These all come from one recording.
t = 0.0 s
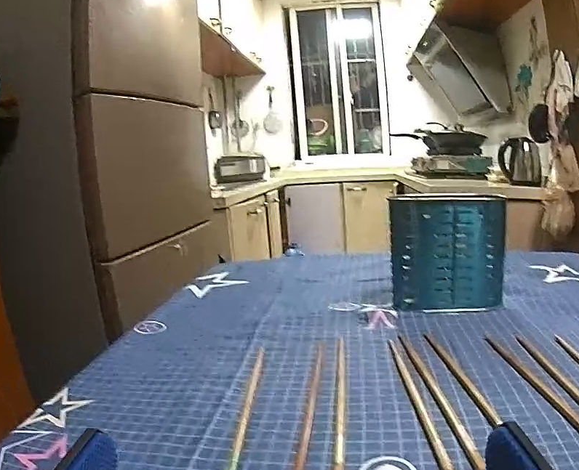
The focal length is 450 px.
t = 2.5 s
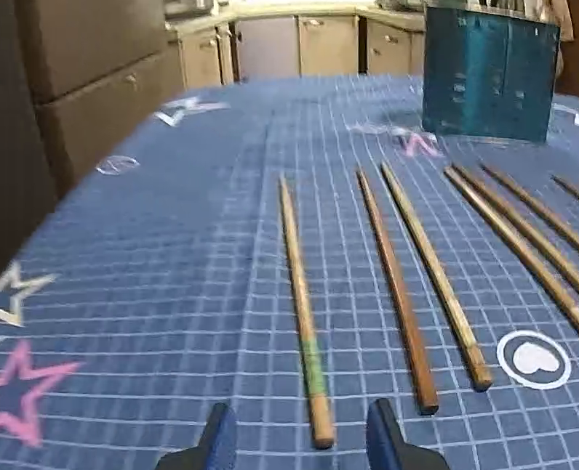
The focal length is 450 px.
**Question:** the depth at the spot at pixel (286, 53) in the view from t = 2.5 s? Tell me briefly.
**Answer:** 2830 mm or so.

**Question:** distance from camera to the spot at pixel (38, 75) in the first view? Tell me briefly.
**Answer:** Approximately 820 mm.

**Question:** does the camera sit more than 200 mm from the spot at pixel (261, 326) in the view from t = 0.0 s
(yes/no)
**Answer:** Yes.

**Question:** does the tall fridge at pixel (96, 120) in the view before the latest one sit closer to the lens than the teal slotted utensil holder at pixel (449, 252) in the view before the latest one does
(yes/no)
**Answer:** No.

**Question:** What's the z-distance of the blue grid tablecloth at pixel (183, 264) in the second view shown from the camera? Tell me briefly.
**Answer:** Somewhere near 256 mm.

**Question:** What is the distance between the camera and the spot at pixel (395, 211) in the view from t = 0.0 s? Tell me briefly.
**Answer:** About 529 mm.

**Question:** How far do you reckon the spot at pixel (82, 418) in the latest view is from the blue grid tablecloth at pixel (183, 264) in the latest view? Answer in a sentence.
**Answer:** I'd say 114 mm.

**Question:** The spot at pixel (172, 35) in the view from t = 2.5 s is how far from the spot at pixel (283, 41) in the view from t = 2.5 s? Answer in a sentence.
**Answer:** I'd say 1500 mm.

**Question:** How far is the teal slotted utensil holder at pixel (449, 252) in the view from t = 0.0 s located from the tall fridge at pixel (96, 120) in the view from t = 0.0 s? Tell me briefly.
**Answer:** approx 698 mm

